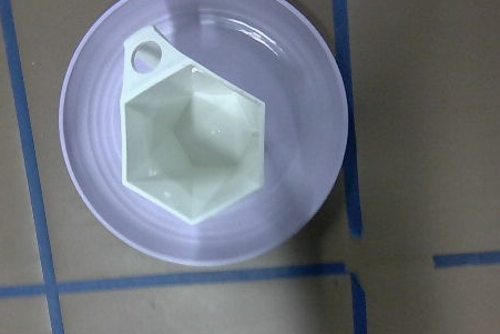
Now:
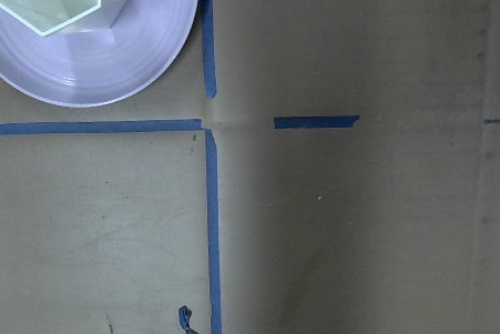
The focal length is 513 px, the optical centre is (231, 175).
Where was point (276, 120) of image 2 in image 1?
[436, 259]
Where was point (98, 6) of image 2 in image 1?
[243, 170]
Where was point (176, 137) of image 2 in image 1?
[316, 283]
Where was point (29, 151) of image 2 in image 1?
[146, 306]
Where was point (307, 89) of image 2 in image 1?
[472, 221]
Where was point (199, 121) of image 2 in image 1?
[342, 265]
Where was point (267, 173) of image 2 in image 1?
[426, 319]
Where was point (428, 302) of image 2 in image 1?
out of view
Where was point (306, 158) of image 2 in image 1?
[473, 299]
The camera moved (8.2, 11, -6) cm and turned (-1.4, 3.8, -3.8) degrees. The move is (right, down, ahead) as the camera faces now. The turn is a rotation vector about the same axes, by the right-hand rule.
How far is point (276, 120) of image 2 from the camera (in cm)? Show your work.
Match in image 1: (436, 259)
Lens distortion: small
With the camera's turn undone = (436, 259) rotated by (1.4, -3.8, 3.8) degrees = (391, 256)
Shift in y = 256 - 120 = 136 px
Pixels from centre = 256 - 175 = 81 px
Depth = (focal length · move down - pixels from centre · move ahead) / shift = (513 · 11 - 81 · (-6)) / 136 = (5643 - (-486)) / 136 = 6129 / 136 = 45.1 cm
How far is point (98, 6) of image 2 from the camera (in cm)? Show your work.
Match in image 1: (243, 170)
Lens distortion: small
With the camera's turn undone = (243, 170) rotated by (1.4, -3.8, 3.8) degrees = (210, 157)
Shift in y = 157 - 6 = 151 px
Pixels from centre = 157 - 175 = -18 px
Depth = (focal length · move down - pixels from centre · move ahead) / shift = (513 · 11 - (-18) · (-6)) / 151 = (5643 - 108) / 151 = 5535 / 151 = 36.7 cm
